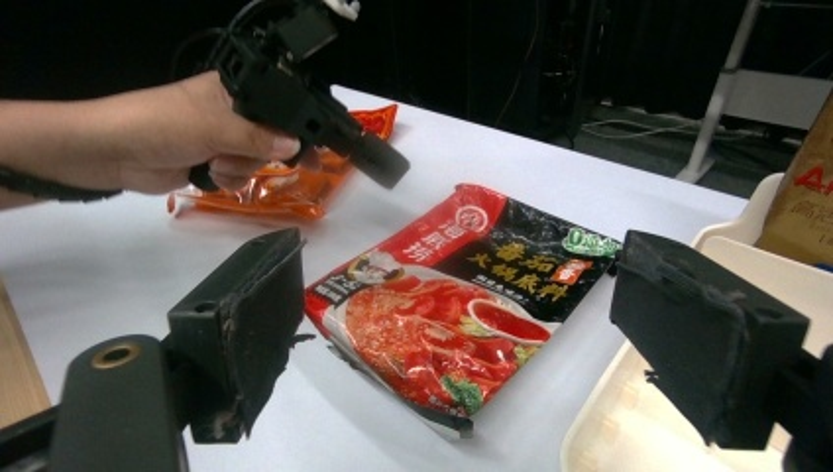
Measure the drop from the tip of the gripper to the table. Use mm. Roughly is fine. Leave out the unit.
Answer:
155
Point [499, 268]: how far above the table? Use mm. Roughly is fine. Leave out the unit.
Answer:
20
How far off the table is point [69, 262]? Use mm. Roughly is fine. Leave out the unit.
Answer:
0
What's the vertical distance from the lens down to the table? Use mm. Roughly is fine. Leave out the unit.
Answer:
228
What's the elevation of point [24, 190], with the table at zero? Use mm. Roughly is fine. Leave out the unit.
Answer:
106
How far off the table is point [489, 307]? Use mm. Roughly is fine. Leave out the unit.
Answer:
28
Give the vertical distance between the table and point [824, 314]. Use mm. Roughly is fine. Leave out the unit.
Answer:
41
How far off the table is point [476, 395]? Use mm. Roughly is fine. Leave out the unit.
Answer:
28
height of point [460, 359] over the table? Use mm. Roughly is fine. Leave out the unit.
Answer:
34
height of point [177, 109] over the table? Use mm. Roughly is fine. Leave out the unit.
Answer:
142
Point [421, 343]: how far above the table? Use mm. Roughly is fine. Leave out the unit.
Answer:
38
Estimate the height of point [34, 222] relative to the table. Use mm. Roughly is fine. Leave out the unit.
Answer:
0
